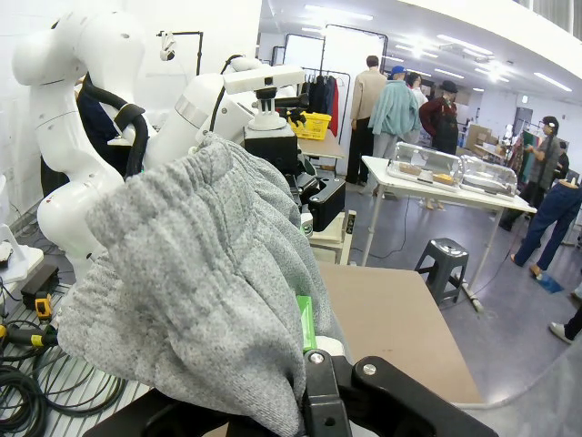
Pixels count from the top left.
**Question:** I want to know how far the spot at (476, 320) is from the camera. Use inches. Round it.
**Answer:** 80

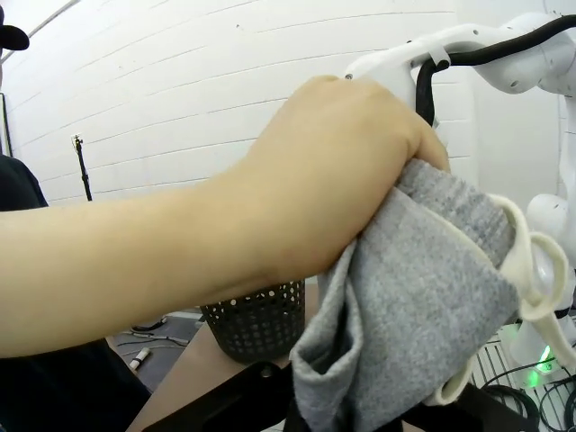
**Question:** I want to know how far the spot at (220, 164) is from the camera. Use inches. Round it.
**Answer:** 70

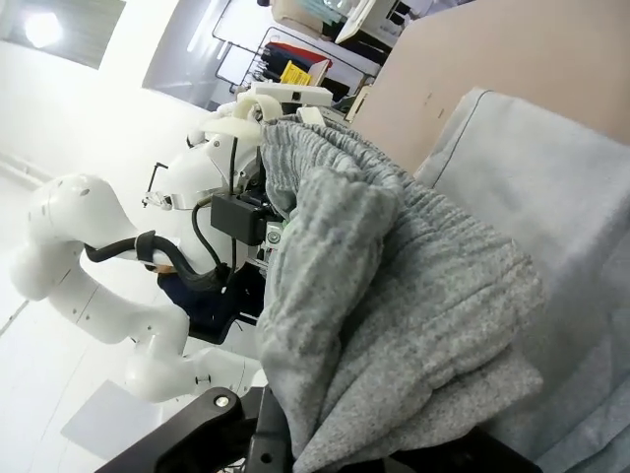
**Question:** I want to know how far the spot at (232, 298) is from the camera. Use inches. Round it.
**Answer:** 111

